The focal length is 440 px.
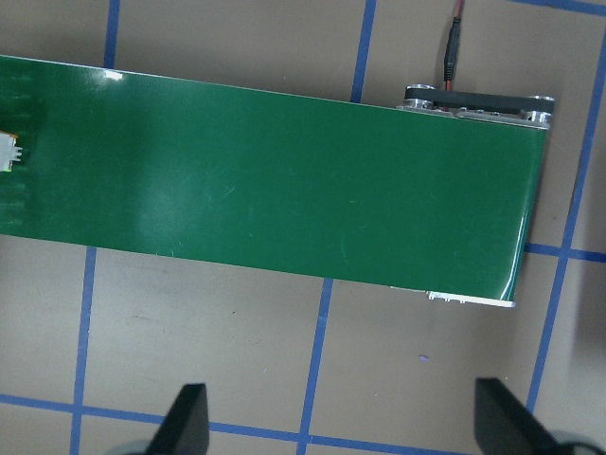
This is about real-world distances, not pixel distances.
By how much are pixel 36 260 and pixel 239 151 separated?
252 millimetres

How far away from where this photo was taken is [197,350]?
0.460 meters

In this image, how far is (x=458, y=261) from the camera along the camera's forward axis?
0.381 metres

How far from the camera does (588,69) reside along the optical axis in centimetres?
42.7

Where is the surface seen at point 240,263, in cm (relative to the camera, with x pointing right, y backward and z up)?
(-5.8, -37.8, -3.2)

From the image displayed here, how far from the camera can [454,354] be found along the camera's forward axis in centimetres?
46.4

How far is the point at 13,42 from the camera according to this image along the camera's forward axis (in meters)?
0.415

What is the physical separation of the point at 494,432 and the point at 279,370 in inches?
14.04

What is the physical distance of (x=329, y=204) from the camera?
37.4 cm

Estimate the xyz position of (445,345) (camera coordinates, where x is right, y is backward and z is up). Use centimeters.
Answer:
(14.7, -46.3, -12.5)

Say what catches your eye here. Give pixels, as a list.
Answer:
- red cable (453, 42)

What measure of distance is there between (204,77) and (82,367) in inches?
12.80

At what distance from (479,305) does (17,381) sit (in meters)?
0.495

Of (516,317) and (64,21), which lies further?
(516,317)

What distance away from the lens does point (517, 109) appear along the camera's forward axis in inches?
14.57

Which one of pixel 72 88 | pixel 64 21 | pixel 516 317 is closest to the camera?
pixel 72 88

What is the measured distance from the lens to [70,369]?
461mm

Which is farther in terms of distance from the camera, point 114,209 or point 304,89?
point 304,89
